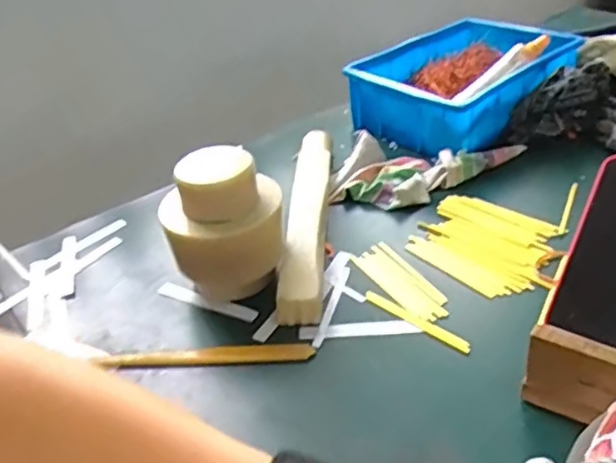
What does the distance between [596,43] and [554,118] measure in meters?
0.228

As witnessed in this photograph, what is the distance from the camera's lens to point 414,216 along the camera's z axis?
0.714 metres

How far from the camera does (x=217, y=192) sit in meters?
0.560

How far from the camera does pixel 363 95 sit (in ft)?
2.758

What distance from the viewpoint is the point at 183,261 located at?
577mm

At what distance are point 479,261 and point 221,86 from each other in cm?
121.3

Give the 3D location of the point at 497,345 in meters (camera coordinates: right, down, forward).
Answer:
(0.157, 0.094, 0.528)

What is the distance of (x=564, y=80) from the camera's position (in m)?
0.784

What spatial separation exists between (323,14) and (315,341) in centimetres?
142.5

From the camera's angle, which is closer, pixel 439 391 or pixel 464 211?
pixel 439 391

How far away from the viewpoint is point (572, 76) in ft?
2.593

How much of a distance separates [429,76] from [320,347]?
0.483 m

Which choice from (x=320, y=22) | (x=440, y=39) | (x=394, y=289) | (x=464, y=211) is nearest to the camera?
(x=394, y=289)

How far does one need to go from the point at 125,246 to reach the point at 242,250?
0.199 metres

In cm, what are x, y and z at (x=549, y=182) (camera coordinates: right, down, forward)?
(30.2, -6.1, 79.2)

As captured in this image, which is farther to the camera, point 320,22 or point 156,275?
point 320,22

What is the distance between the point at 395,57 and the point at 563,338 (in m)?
0.576

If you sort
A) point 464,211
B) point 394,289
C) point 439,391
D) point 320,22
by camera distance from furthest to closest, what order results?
1. point 320,22
2. point 464,211
3. point 394,289
4. point 439,391

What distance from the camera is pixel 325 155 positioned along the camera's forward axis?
0.791 m

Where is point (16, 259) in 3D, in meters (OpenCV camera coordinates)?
(-0.309, 0.030, 0.672)

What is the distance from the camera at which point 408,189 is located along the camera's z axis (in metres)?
0.710

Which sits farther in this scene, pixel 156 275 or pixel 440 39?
pixel 440 39

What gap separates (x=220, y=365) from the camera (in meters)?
0.536
